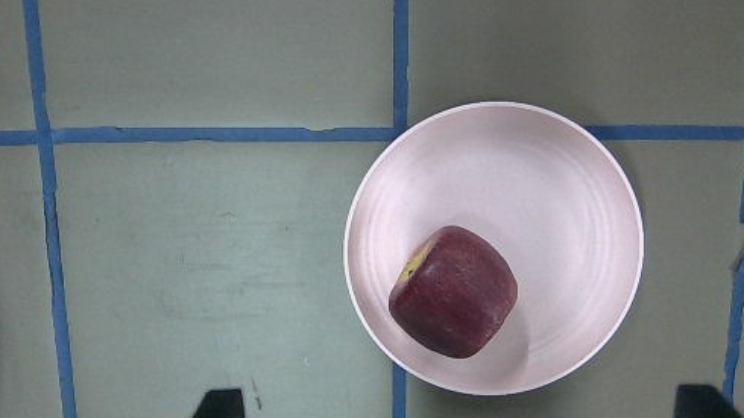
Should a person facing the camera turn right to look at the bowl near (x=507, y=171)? No
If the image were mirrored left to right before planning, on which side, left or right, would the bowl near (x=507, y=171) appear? Left
